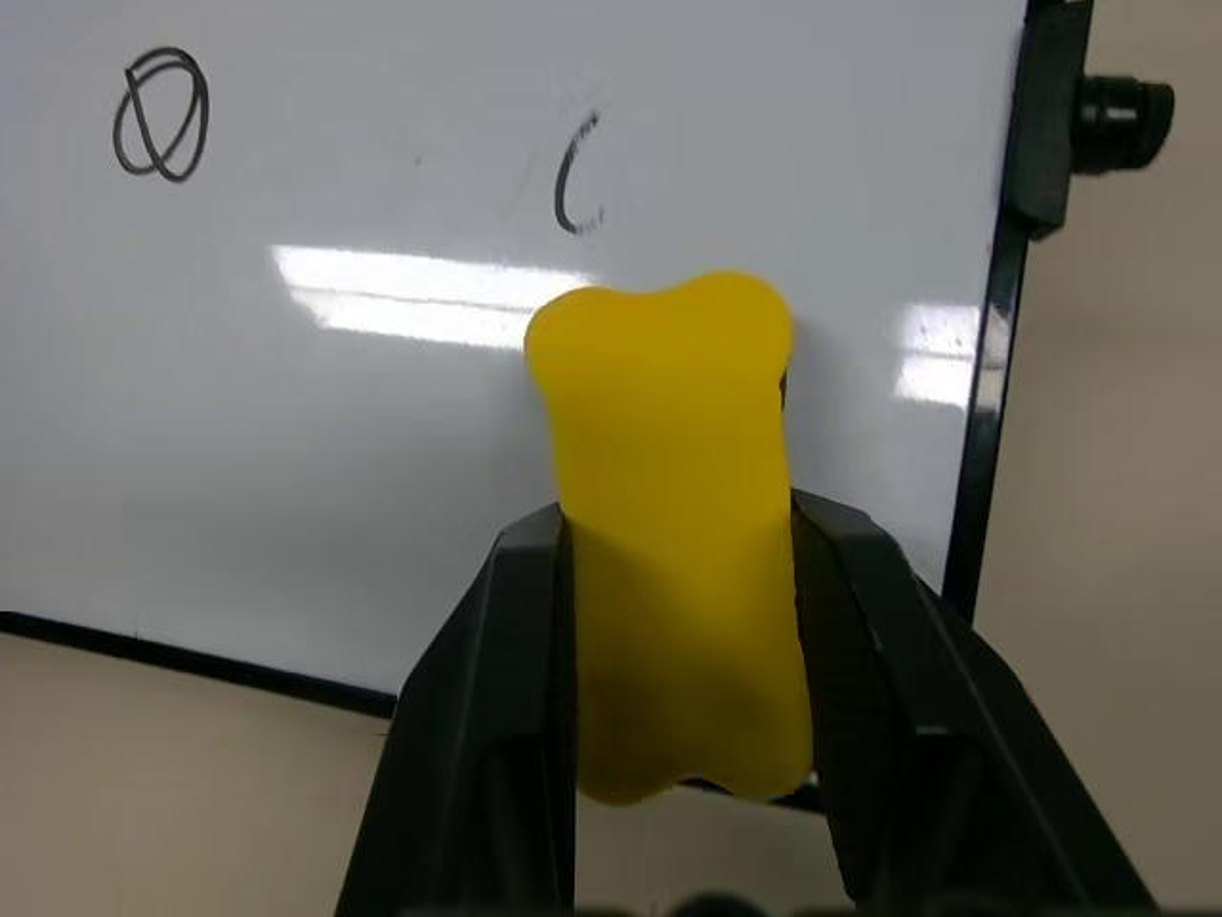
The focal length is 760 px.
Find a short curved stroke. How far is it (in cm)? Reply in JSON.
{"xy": [562, 184], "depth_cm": 12.0}
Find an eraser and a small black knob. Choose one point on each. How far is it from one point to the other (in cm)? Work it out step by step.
Eraser: pixel (673, 554), depth ≈ 9.1 cm
Small black knob: pixel (1127, 100), depth ≈ 10.4 cm
Difference in the image plane ≈ 8.9 cm
Depth difference = 10.4 - 9.1 = 1.3 cm
Straight-line distance = sqrt(difference in the image plane^2 + depth difference^2) = sqrt(8.9^2 + 1.3^2) = 9.0 cm
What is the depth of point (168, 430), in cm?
13.2
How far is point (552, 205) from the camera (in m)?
0.121
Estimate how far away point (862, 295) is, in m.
0.114
